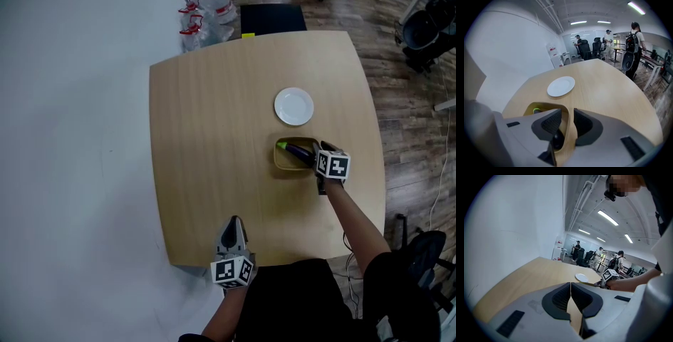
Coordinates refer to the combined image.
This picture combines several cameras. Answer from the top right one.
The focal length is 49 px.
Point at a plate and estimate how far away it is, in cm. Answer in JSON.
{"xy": [561, 86], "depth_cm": 24.5}
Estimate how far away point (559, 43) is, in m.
2.864
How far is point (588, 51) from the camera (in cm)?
125.8
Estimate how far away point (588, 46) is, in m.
1.503
